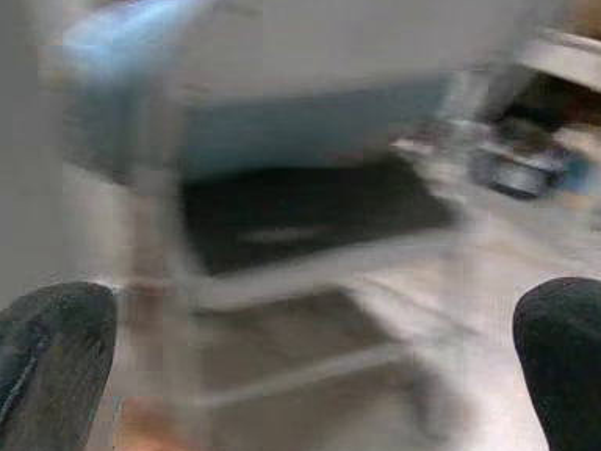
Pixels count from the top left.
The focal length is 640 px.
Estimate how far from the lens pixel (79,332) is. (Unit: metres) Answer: 0.080 metres
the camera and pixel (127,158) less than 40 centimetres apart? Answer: no
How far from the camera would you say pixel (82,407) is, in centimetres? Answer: 8.1 centimetres
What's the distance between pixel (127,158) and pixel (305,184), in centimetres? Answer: 26.9 centimetres
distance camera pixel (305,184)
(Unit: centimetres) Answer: 82.1 centimetres
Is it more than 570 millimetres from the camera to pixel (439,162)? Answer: yes
